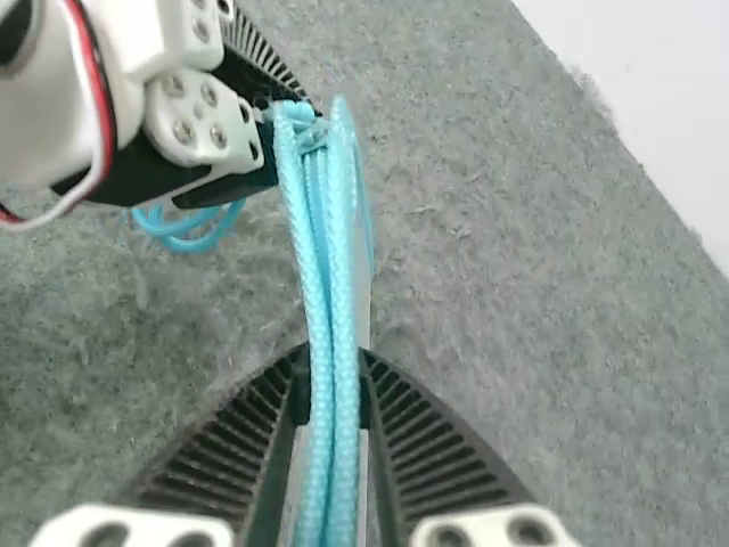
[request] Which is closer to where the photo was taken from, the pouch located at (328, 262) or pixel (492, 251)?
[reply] pouch located at (328, 262)
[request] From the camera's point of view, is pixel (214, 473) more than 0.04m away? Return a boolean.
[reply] True
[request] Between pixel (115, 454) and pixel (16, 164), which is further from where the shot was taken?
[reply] pixel (115, 454)
